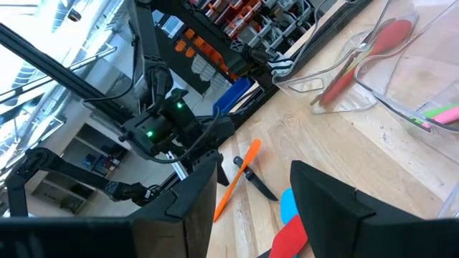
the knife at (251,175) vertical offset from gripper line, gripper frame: 20.5 centimeters down
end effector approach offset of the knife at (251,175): 32.4 centimeters
